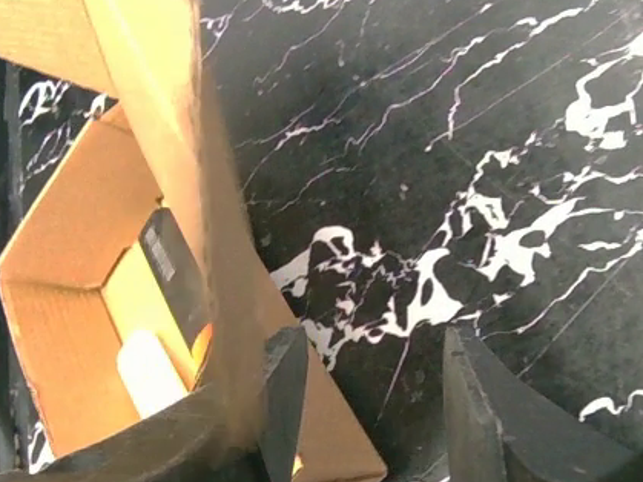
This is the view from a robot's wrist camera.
What depth does the camera see the spot at pixel <355, 3> at? Measure in cm.
29.8cm or so.
Camera-to-spot at pixel <13, 382> range? Measure in cm.
It's about 39.0cm away.
Does the spot at pixel <545, 169> or the spot at pixel <369, 152> sit farther from the camera?
Farther: the spot at pixel <369, 152>
Camera distance of the spot at pixel <470, 66>? Measure in cm.
Looks like 25.2cm.
How far is the spot at pixel <597, 207> from me, looking through this camera? Measure in cm.
20.7cm.
